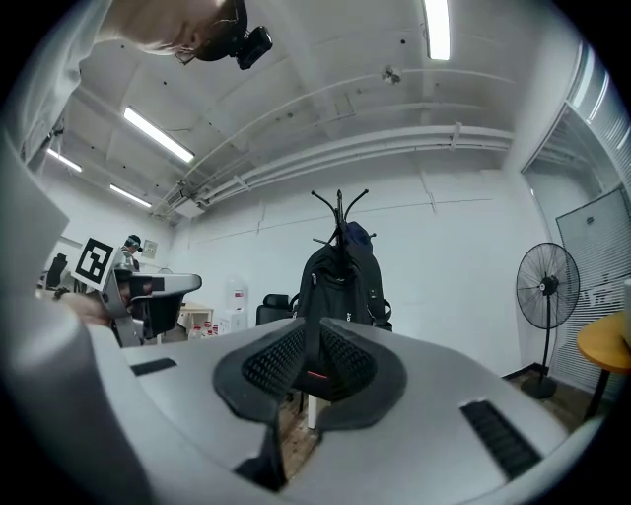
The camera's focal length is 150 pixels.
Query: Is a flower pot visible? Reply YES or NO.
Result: NO
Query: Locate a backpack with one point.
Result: (339, 281)
